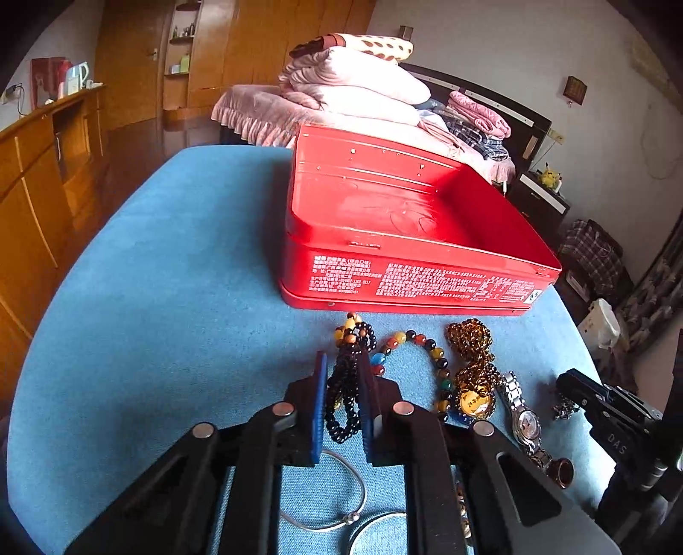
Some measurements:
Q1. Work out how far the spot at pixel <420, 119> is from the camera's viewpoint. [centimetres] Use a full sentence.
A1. In camera coordinates, the spot at pixel <420, 119> has a depth of 120.1 cm.

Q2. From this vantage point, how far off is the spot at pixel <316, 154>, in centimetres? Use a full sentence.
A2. Measured from the camera, the spot at pixel <316, 154> is 30.3 cm away.

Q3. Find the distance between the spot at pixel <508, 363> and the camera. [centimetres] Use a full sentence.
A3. Along the camera's viewing axis, the spot at pixel <508, 363> is 18.2 cm out.

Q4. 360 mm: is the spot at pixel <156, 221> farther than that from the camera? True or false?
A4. false

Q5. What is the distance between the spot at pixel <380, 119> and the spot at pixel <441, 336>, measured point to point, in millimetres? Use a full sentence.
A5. The straight-line distance between the spot at pixel <380, 119> and the spot at pixel <441, 336> is 1224 mm.

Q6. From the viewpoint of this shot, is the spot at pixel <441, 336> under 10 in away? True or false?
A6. true

